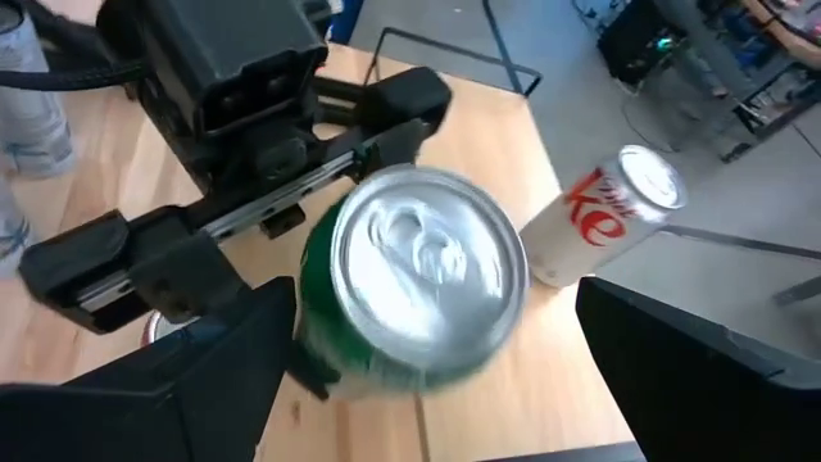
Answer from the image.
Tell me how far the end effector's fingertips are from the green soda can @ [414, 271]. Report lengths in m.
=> 0.012 m
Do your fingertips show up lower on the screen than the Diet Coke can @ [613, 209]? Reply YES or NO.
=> YES
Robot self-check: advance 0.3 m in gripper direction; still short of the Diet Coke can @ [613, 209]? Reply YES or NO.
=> NO
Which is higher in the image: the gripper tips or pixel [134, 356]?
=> the gripper tips
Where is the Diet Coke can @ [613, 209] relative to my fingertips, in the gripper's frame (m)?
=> right 0.128 m, then down 0.032 m, then forward 0.172 m
